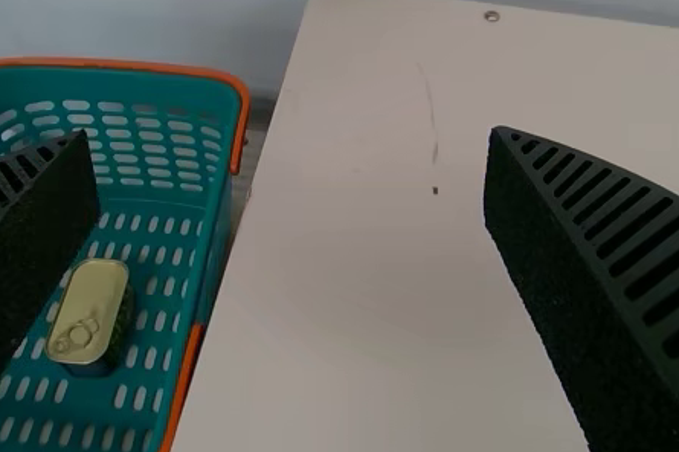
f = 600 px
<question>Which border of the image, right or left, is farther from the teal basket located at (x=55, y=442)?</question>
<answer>right</answer>
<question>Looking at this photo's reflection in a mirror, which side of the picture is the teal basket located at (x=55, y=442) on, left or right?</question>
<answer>right</answer>
